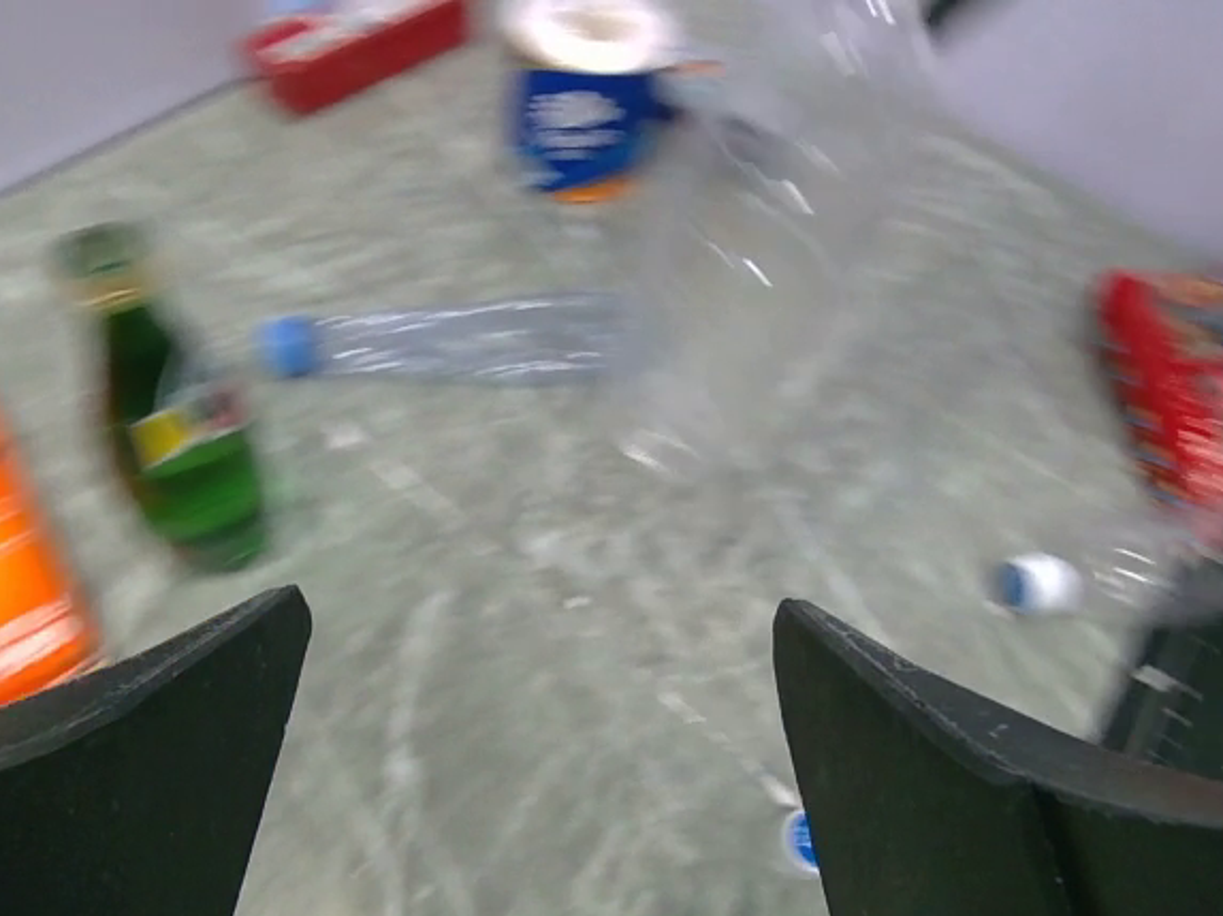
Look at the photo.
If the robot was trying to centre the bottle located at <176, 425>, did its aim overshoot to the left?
No
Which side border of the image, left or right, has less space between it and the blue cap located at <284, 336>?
Left
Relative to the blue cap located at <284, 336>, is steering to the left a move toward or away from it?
Toward
